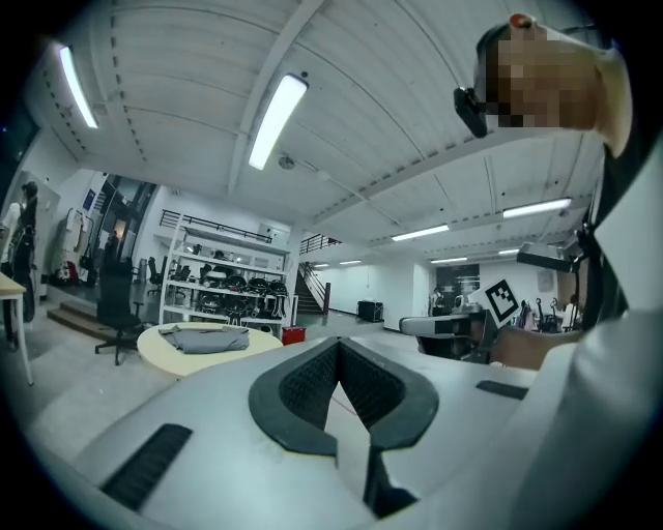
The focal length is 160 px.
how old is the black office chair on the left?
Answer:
can't tell from the photo
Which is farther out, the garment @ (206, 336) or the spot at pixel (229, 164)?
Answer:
the spot at pixel (229, 164)
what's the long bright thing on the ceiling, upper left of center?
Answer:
a tube-style ceiling light
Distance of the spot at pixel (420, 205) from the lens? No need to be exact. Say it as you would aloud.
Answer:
two hundred sixty centimetres
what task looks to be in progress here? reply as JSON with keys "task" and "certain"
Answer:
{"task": "unclear, maybe handling or folding the grey cloth on the round table with a gripper", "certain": false}
